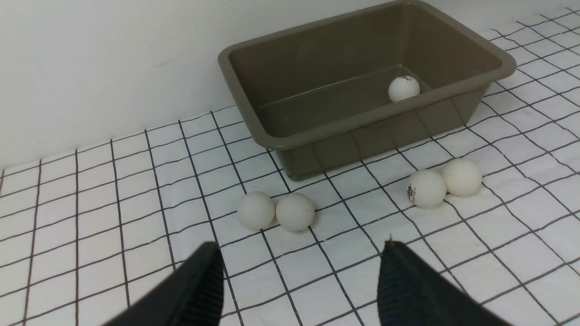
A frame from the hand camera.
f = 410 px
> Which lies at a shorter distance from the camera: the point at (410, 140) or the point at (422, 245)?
The point at (422, 245)
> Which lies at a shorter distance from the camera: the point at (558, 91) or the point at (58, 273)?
The point at (58, 273)
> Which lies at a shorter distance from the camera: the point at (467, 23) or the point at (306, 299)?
The point at (306, 299)
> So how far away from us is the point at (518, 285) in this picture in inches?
14.6 in
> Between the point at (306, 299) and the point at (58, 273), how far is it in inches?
10.3 in
